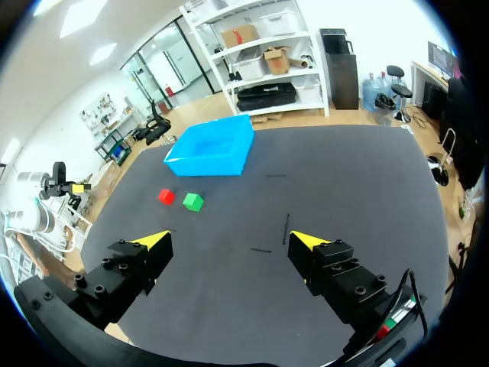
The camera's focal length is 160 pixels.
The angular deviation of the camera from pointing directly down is 44 deg.
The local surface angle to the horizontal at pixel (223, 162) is 88 deg.
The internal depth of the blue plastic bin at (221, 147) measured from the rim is 2.8 inches.
